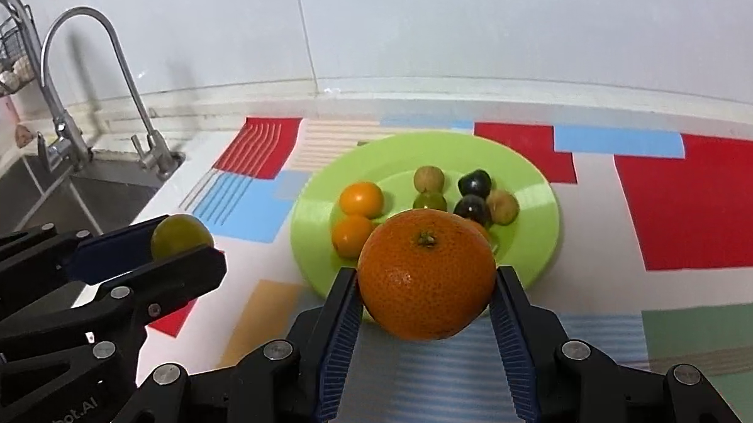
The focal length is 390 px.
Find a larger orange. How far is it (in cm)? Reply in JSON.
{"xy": [425, 266], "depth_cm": 10.0}
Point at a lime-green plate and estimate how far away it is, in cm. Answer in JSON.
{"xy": [526, 244], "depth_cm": 28.4}
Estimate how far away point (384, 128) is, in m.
0.426
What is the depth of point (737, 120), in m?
0.353
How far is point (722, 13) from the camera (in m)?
0.299
